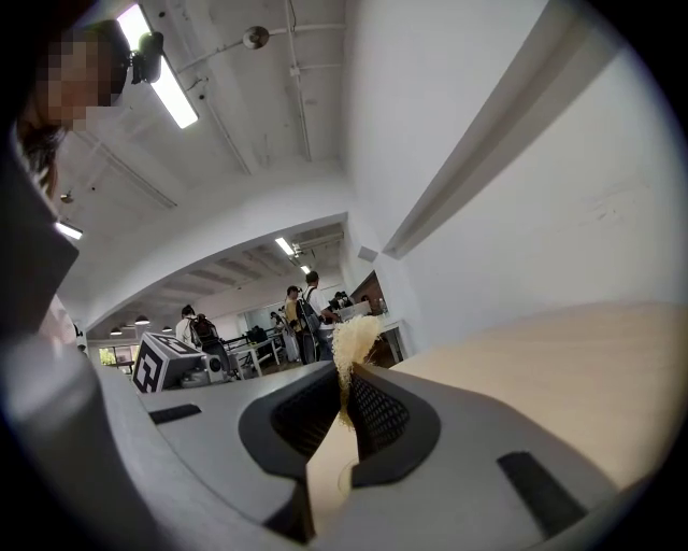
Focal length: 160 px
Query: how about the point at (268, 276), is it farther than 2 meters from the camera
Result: yes
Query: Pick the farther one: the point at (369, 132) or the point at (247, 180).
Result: the point at (247, 180)
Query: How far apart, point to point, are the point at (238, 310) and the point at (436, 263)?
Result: ~5.99 meters
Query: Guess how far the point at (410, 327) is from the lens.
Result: ~1.59 meters
